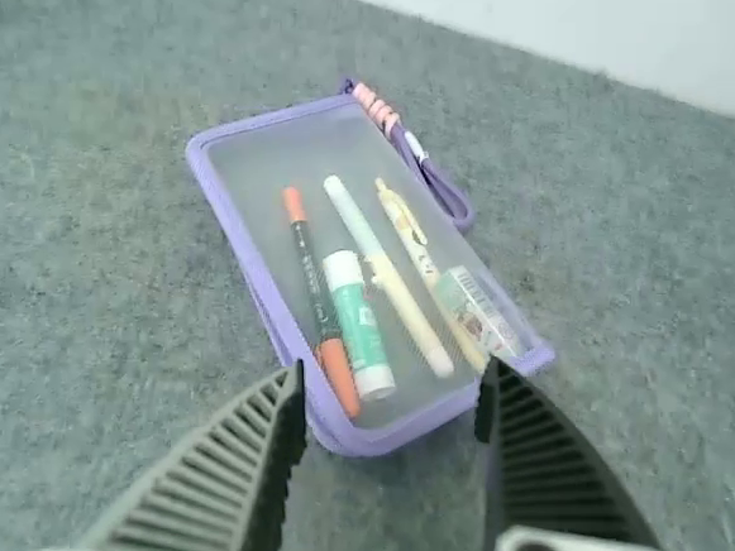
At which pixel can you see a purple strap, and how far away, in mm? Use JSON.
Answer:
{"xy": [448, 191], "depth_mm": 389}

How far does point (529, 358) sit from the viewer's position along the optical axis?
29.6 cm

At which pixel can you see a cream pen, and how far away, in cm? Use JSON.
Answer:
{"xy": [410, 235], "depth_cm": 36.0}

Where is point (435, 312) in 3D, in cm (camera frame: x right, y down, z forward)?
(4.0, 2.2, 33.3)

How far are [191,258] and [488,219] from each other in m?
0.193

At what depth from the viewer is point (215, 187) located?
31.5cm

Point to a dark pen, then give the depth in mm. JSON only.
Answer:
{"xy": [314, 287], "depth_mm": 324}

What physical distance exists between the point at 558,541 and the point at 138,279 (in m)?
0.270

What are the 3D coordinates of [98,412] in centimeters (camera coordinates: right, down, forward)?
(-12.4, 6.3, 26.0)

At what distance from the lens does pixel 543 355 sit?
297mm

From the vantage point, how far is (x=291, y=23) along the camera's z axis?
450 mm

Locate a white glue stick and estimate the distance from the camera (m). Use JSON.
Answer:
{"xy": [359, 325], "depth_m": 0.310}

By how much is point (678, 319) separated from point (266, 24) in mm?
362

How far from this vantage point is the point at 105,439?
255mm

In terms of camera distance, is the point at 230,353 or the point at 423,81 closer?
the point at 230,353

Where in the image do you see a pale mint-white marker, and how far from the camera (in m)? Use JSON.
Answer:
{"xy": [385, 277], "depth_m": 0.338}

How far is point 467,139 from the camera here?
1.383 feet

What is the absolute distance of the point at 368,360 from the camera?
0.990ft

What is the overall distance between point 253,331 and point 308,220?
8.3cm

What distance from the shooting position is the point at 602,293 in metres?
0.370

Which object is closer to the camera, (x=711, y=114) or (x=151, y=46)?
(x=151, y=46)

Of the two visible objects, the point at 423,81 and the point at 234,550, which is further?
the point at 423,81
